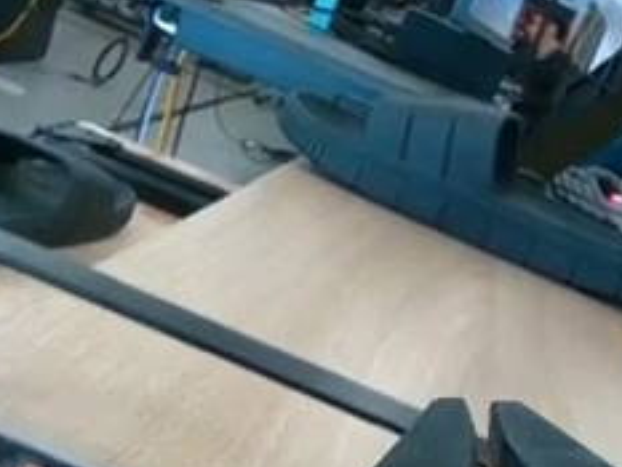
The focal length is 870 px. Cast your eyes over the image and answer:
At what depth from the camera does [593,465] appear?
80 mm

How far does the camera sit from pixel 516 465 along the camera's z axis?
0.08 m

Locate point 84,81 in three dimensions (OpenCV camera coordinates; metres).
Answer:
(-0.928, -0.626, 3.752)

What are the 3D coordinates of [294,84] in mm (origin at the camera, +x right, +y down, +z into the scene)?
(-15, -169, 1008)

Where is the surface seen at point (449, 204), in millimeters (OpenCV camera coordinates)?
(105, -21, 644)

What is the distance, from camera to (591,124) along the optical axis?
23.85 inches

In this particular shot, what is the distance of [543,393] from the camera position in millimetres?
430

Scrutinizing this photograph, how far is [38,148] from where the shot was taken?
2.199 feet

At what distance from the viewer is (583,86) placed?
0.60m

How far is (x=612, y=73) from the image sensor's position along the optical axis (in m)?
0.57

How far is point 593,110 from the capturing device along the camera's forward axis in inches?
23.33

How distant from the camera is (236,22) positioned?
1.04 metres
